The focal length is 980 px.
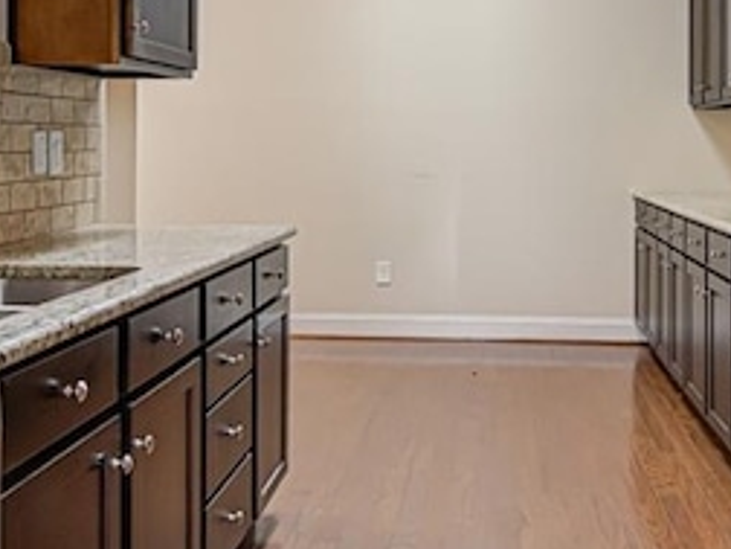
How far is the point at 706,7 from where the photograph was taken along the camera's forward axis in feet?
16.0

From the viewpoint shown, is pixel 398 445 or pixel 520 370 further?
pixel 520 370

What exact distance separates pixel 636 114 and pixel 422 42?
1299 millimetres

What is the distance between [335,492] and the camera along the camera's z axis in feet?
11.1

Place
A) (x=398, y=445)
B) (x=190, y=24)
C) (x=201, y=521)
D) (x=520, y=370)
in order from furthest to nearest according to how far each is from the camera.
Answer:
(x=520, y=370), (x=398, y=445), (x=190, y=24), (x=201, y=521)

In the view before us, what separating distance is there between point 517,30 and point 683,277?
6.56ft

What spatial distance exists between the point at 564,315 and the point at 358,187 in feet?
4.61

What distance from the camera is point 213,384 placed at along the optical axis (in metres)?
2.37

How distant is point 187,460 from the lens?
220cm

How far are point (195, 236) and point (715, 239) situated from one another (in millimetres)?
1912

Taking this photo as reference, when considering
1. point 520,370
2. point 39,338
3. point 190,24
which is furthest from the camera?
point 520,370

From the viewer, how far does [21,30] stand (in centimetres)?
257

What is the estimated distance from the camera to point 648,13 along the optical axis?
17.8 feet

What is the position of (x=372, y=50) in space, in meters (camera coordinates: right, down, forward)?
(0.05, -1.30, 5.60)

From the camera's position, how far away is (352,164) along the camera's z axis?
5706 millimetres

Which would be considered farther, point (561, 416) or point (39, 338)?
point (561, 416)

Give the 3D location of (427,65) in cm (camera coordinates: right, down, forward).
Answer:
(36, -121, 559)

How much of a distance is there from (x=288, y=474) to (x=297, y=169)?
101 inches

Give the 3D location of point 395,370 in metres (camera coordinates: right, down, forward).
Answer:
(0.16, 0.47, 5.05)

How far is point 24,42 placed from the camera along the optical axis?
8.45ft

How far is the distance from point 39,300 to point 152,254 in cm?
31

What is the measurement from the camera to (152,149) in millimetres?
5840

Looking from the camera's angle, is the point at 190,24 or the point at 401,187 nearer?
the point at 190,24
